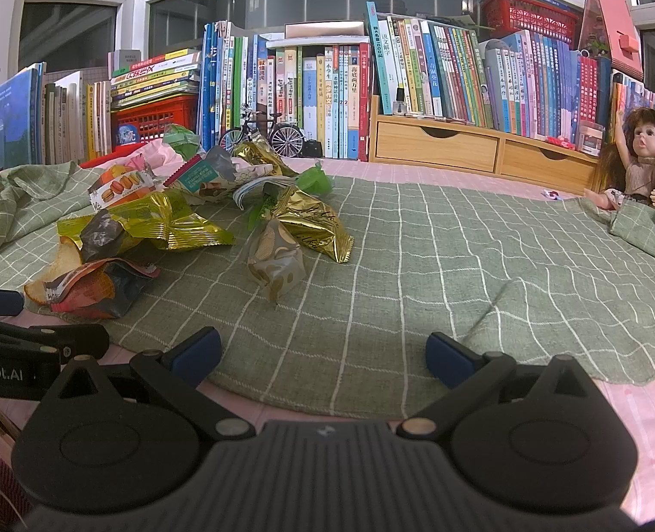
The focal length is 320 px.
(1) In this picture, how far from the camera is the point at (523, 394)? Use metres.
Solution: Approximately 0.076 meters.
(2) depth from camera for the point at (558, 193)
Use metres.
Solution: Approximately 0.431 meters.
(3) the depth at the point at (263, 192)? Use metres.
Solution: Approximately 0.255 meters.
(4) Let me know the depth of the point at (313, 201). Use metres.
Solution: Approximately 0.239 meters.
(5) What is the true 3D distance from the point at (291, 164) to the point at (523, 394)? Use metres.
Solution: Approximately 0.506 meters.
(6) Is the separation between the point at (291, 164) and the camera under 0.24 meters? (yes/no)
Solution: No.
(7) closer one? the point at (376, 141) / the point at (469, 353)
Solution: The point at (469, 353).
